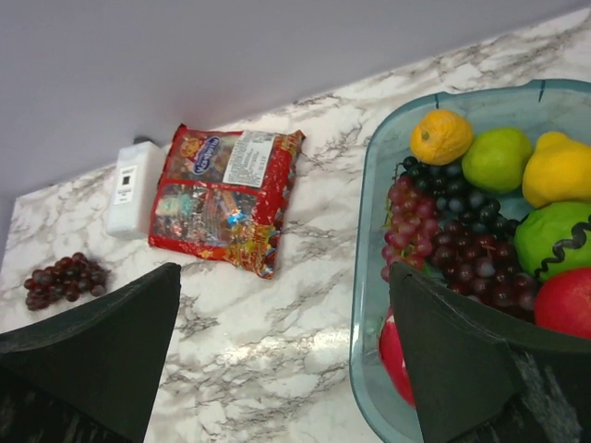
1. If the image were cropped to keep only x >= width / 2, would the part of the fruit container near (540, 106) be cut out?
No.
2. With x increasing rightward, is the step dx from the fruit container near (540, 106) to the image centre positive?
No.
